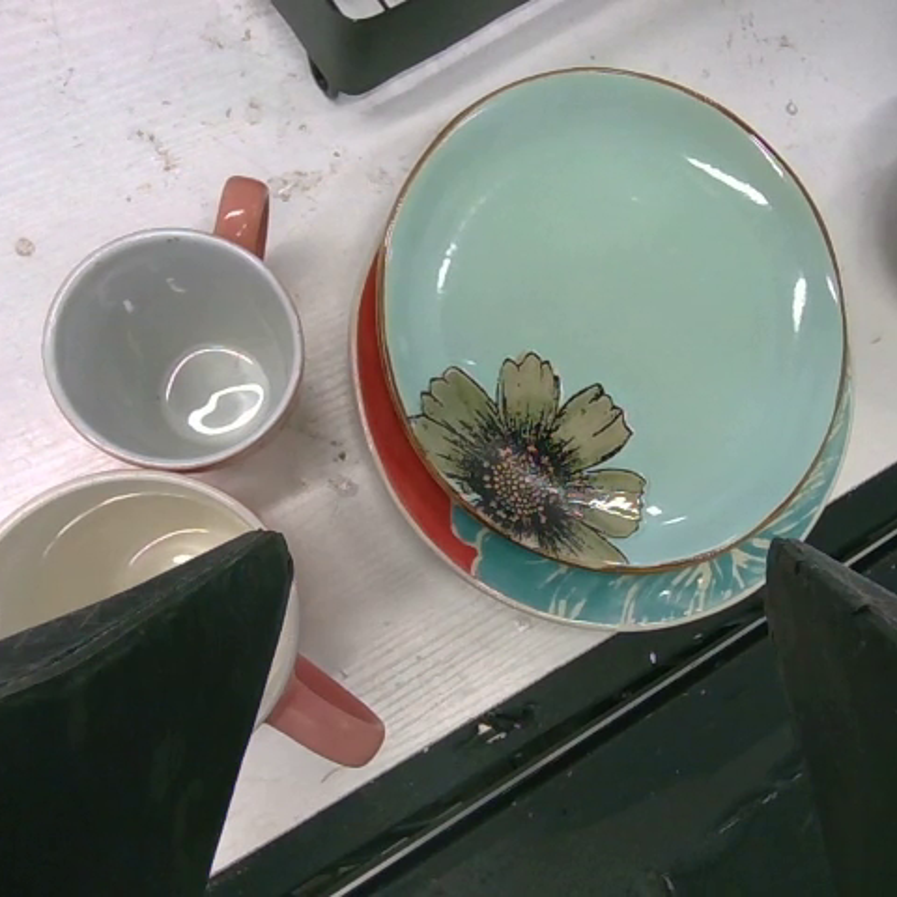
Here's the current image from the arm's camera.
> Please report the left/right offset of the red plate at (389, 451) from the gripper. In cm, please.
left by 5.6
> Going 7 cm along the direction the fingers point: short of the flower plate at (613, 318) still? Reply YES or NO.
YES
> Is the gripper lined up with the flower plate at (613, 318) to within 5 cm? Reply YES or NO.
NO
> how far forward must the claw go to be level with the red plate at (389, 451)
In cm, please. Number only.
10.8
